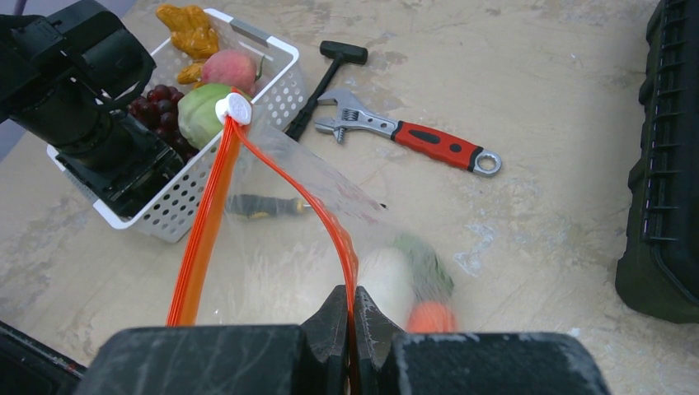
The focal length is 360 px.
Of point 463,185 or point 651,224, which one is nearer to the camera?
point 651,224

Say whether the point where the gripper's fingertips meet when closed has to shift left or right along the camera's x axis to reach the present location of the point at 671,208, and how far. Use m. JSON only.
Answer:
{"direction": "right", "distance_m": 0.224}

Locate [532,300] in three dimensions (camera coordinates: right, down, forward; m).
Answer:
(0.173, 0.097, 0.348)

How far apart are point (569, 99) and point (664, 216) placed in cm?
23.4

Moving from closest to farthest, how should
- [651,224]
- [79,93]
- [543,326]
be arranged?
1. [651,224]
2. [79,93]
3. [543,326]

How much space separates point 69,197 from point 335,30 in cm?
48.1

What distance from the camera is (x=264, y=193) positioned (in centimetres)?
44.6

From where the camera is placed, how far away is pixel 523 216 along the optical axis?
0.386m

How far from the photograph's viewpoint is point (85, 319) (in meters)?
0.434

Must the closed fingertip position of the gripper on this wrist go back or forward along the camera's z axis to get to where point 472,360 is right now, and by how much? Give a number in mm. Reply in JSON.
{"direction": "back", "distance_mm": 114}

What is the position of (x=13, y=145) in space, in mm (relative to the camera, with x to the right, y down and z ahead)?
(-588, -98, 608)

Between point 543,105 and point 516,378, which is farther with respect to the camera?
point 543,105

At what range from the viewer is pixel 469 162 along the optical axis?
1.350 feet

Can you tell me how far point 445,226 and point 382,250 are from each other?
0.086 m

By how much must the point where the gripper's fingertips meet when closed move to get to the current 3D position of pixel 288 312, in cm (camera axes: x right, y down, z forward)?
(-7.1, 8.4, 24.0)

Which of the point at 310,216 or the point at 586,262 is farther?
the point at 310,216

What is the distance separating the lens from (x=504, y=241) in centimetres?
37.8

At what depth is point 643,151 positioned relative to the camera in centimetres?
37.8

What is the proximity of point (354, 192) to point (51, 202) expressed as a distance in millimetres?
467

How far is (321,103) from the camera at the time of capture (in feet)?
1.648

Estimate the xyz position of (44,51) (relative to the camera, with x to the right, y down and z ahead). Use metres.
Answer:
(-0.233, -0.113, 0.265)

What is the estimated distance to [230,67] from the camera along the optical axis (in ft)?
1.579

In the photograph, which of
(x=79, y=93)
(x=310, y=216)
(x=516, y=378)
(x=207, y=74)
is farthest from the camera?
(x=207, y=74)

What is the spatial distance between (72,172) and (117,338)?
46.1 cm

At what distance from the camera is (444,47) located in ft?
1.686

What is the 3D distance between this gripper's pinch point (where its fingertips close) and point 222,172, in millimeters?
80

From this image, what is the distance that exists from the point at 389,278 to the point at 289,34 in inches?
18.05
